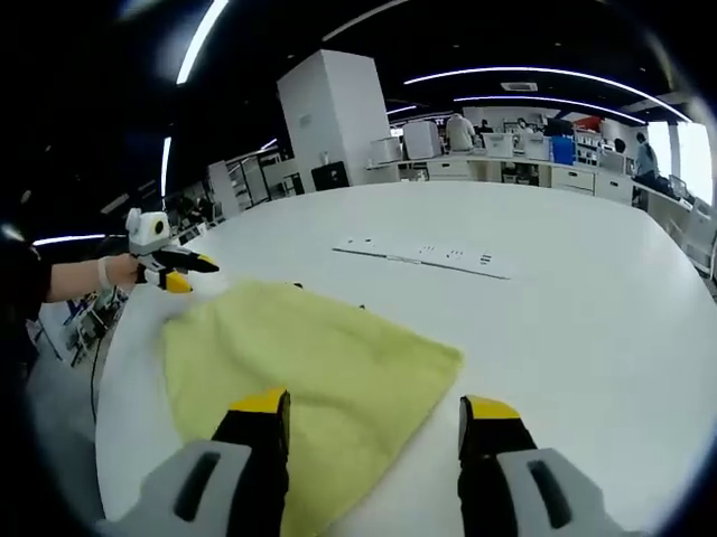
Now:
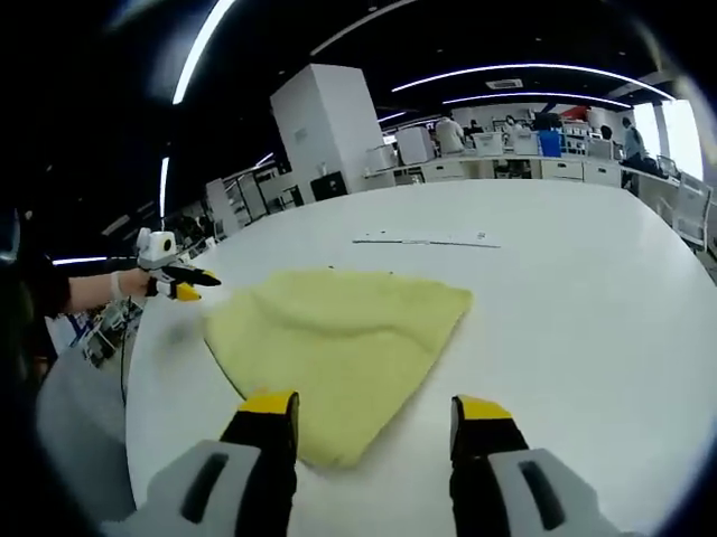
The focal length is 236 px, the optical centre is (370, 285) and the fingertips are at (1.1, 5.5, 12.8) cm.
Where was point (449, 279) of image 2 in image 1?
[438, 313]
